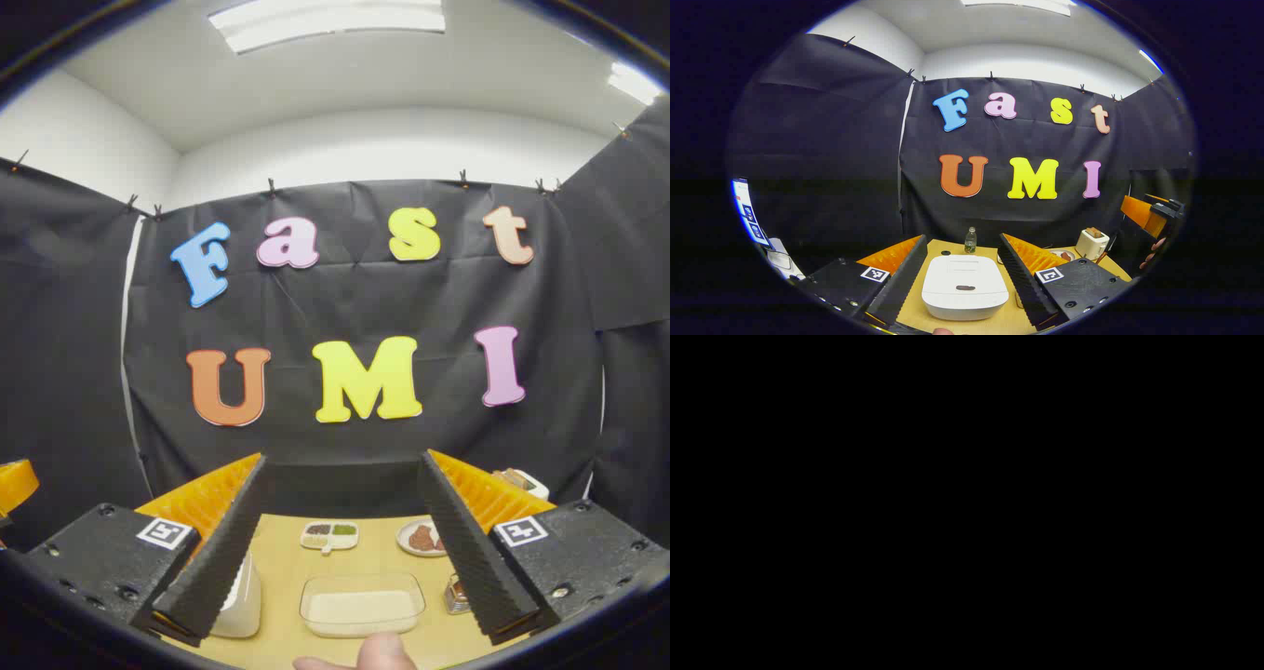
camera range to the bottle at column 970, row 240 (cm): 67
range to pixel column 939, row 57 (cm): 107
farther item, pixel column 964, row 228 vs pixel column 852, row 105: pixel column 964, row 228
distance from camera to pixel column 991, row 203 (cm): 92
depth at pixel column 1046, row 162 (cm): 89
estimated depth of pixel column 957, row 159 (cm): 97
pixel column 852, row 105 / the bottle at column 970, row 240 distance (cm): 101
